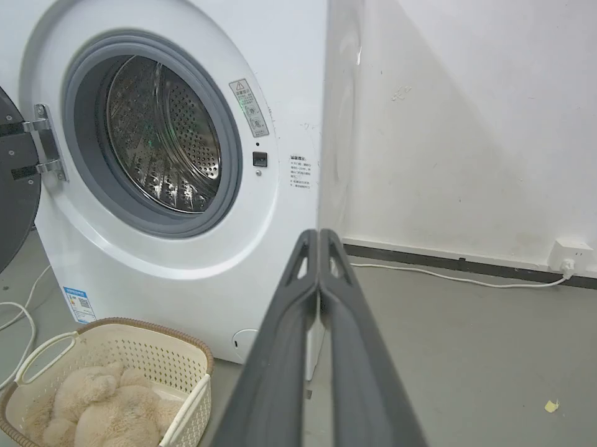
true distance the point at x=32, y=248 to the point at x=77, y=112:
35.1 in
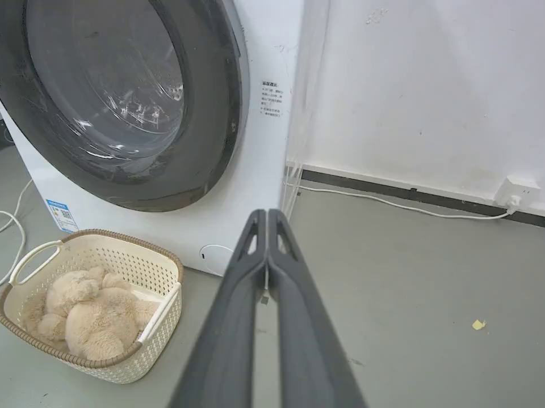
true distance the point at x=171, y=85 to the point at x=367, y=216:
28.2 in
